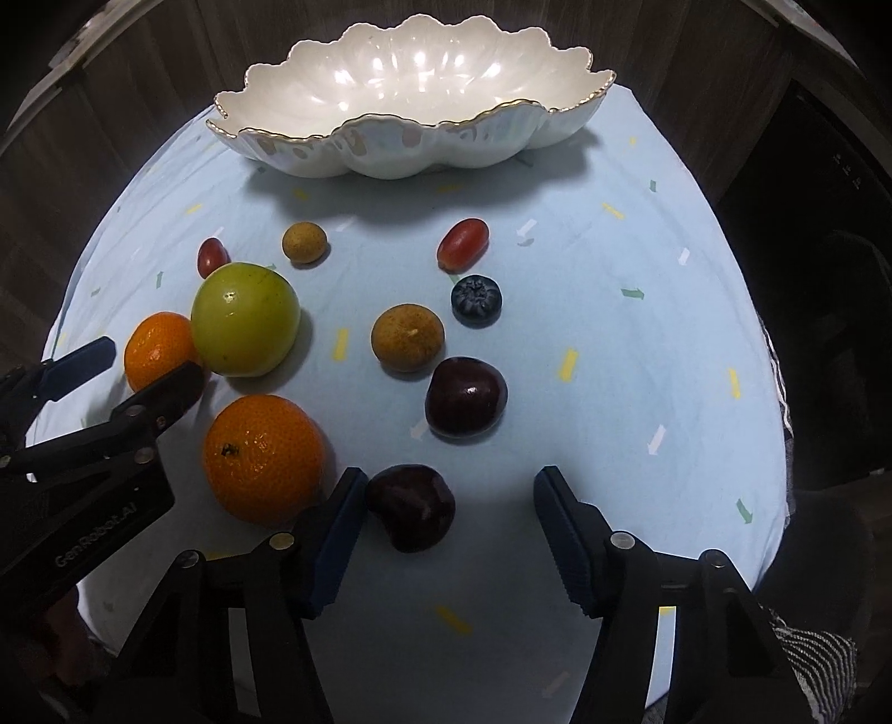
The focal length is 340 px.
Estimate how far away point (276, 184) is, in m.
0.187
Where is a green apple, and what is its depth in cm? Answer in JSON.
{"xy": [246, 310], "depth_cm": 10.7}
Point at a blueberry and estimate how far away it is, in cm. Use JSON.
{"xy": [475, 295], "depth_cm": 13.9}
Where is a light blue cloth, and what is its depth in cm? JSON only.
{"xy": [469, 629], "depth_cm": 10.3}
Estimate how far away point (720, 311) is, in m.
0.146
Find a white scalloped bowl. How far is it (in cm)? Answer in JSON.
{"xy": [413, 96], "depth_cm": 22.4}
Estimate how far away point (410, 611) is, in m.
0.106
